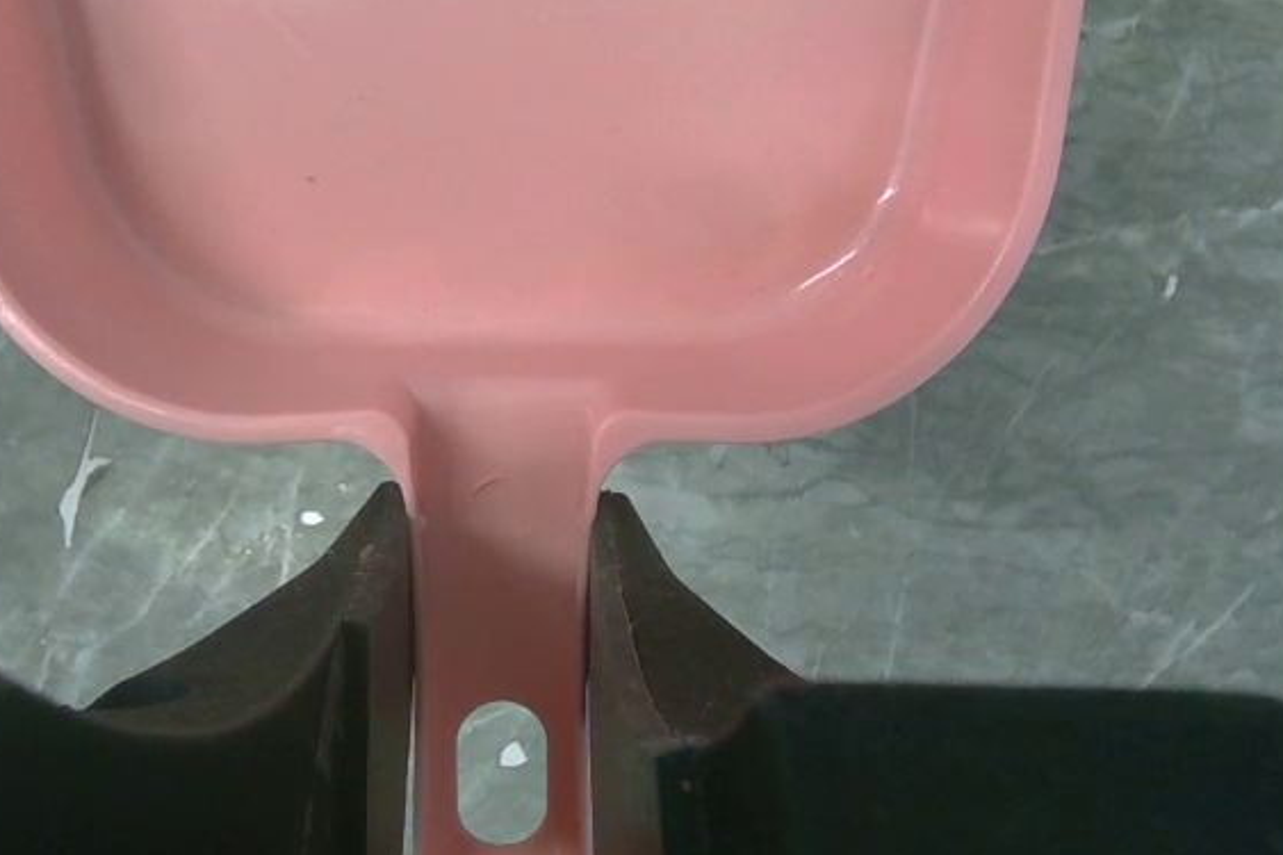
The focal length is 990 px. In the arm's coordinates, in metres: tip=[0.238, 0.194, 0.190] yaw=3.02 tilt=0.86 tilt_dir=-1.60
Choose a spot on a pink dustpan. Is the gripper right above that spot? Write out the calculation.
Pink dustpan: at (479, 158)
Where the gripper would land: (510, 511)
Offset right in the picture ≈ -0.003 m
Offset up in the picture ≈ 0.052 m
Picture right, in the arm's axes = (cos(yaw), sin(yaw)) = (cos(3.02), sin(3.02)) = (-0.993, 0.121)
Picture up, in the arm's axes = (-sin(yaw), cos(yaw)) = (-0.121, -0.993)
Move = offset right · picture right + offset up · picture up = -0.003 · (-0.993, 0.121) + 0.052 · (-0.121, -0.993) = (-0.003, -0.052) m
Target = tip + move = (0.238, 0.194) + (-0.003, -0.052) = (0.235, 0.142) m
Length of the move = √((-0.003)² + (-0.052)²) = 0.052 m
Lined up (within 0.02 m)? 0.052 ≥ 0.02, so no
